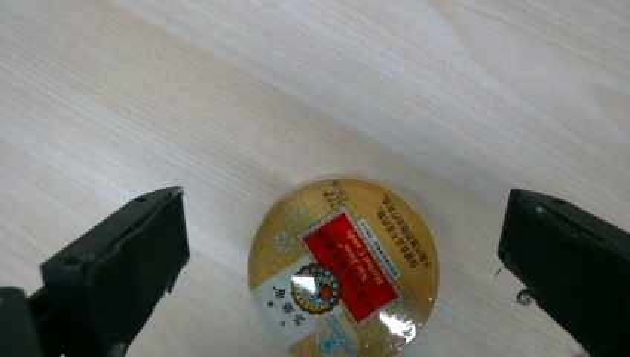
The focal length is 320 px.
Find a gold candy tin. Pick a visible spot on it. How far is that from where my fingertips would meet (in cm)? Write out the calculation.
Where the fingertips would meet: pixel (339, 203), depth ≈ 11.2 cm
Gold candy tin: pixel (342, 265), depth ≈ 12.0 cm
Ahead = object depth − fingertip depth = 12.0 − 11.2 = 0.8 cm
Right of the fingertips ≈ 0.2 cm
Down from the fingertips ≈ 2.4 cm
Straight-line distance = √(ahead² + right² + down²) = √(0.8² + 0.2² + 2.4²) = 2.5 cm
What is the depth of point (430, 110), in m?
0.143
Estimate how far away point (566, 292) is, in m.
0.071
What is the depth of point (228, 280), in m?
0.143
